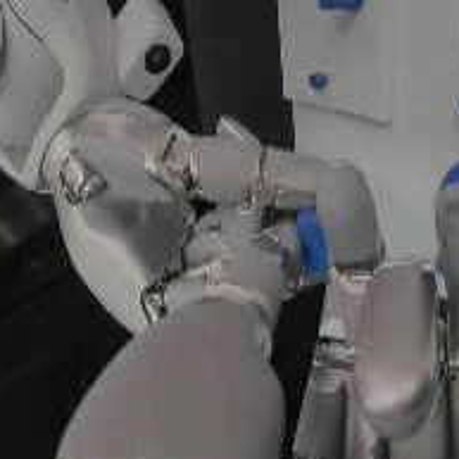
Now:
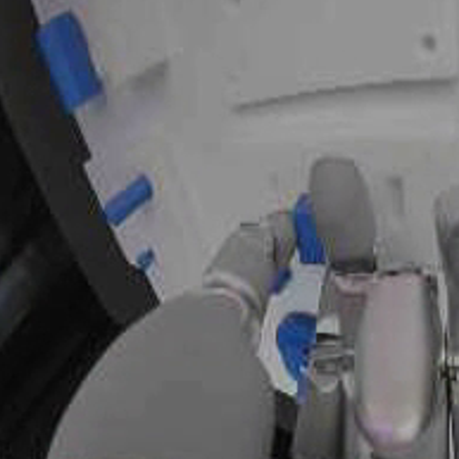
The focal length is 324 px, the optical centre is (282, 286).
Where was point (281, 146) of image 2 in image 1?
out of view
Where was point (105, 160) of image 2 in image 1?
out of view
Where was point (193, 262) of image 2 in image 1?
[379, 87]
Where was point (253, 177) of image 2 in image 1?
out of view
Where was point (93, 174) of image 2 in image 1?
out of view
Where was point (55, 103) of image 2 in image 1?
out of view
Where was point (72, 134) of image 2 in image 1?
out of view
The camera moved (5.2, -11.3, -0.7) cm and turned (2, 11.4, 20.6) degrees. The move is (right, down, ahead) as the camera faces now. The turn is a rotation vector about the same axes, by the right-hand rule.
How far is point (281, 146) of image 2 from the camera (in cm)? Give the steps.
Match in image 1: out of view, so can't triangulate
Depth by eye ≈ 14.9 cm
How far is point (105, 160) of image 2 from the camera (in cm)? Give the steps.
Match in image 1: out of view, so can't triangulate
Depth by eye ≈ 25.5 cm
